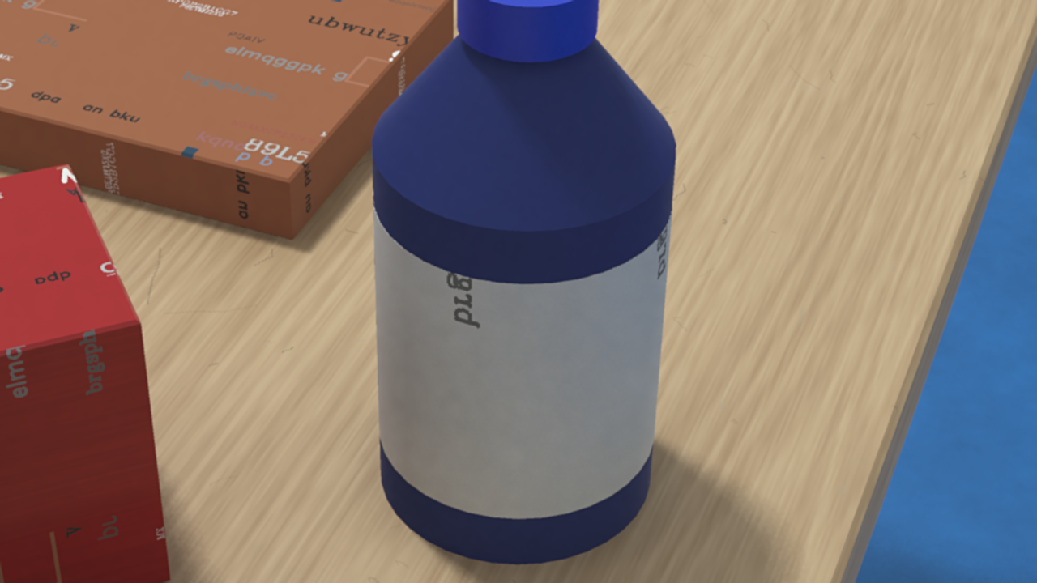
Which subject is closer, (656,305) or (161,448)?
(656,305)

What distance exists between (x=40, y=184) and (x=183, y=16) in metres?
0.185

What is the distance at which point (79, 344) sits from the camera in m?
0.433

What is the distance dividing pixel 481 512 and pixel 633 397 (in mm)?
45

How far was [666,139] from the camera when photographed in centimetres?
45.4

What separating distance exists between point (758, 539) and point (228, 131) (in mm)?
203

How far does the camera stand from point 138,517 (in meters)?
0.467

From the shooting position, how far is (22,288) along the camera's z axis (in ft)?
1.457

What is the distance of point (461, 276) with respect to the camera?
17.39 inches

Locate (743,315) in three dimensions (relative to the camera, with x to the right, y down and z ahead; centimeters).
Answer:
(6.2, 0.7, 56.9)

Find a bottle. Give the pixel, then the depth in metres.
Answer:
(520, 287), 0.440 metres

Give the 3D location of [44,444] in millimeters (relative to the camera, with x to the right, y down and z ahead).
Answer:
(-102, 33, 445)

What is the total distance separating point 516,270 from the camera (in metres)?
0.438

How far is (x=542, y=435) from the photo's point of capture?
18.34 inches

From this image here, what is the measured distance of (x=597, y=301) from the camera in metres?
0.448

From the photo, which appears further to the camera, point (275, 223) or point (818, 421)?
point (275, 223)

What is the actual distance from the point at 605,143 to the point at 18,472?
14.5cm

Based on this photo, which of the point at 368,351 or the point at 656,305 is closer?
the point at 656,305
